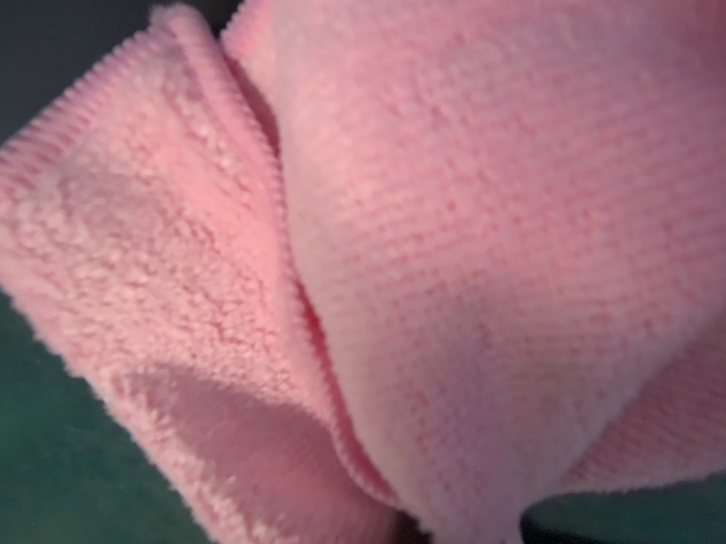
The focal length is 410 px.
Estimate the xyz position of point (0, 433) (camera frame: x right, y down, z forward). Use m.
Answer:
(-0.105, 0.045, 0.138)

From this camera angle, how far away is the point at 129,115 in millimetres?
83

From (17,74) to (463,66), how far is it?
9.5cm

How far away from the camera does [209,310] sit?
87 mm

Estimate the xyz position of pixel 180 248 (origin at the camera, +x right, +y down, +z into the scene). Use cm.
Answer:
(-3.5, -0.4, 8.5)

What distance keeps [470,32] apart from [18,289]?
9.6cm

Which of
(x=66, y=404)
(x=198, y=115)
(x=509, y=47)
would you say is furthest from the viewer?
(x=66, y=404)

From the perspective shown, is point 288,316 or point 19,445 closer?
point 288,316

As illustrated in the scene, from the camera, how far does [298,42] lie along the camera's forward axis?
0.07 metres

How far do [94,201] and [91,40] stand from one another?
0.03 meters

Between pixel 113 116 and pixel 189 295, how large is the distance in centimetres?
3.4

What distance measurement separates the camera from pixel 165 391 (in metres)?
0.09

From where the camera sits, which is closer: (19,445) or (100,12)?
(100,12)

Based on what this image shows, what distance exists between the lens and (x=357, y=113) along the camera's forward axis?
0.06m

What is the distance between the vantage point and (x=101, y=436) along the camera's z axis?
0.428ft

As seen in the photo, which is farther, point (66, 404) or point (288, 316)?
point (66, 404)

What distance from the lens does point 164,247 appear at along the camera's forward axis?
0.281ft

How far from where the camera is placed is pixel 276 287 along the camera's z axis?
0.268ft

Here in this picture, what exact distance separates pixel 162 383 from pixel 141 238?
1.12 inches

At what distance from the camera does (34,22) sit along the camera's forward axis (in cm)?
9.2

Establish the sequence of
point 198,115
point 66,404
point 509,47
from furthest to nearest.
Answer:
point 66,404 → point 198,115 → point 509,47

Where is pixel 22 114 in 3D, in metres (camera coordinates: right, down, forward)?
(-0.072, -0.032, 0.099)
